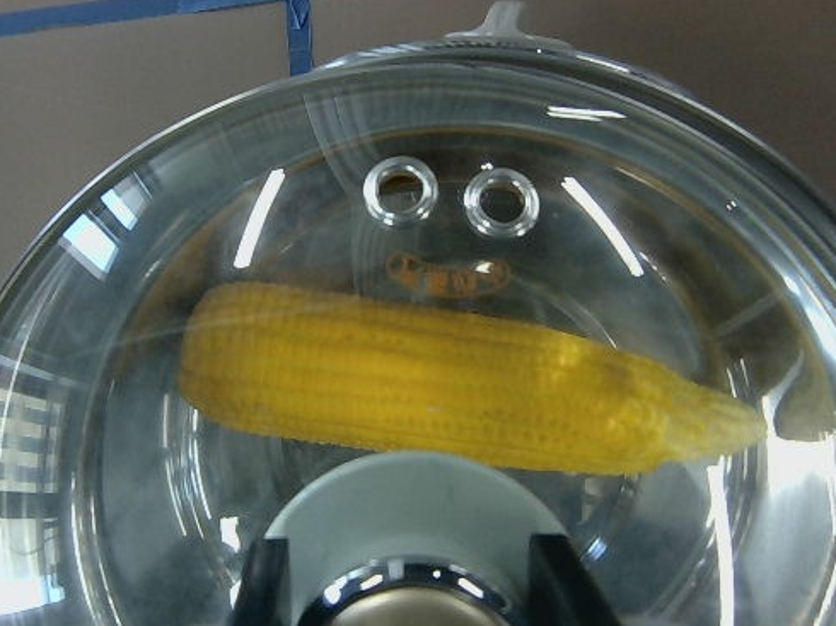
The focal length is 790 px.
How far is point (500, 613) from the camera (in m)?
0.136
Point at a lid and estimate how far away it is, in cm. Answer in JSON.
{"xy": [270, 261], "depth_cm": 24.4}
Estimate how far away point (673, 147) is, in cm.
19.2
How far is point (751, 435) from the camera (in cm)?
23.4
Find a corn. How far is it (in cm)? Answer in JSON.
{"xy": [294, 364], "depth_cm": 23.6}
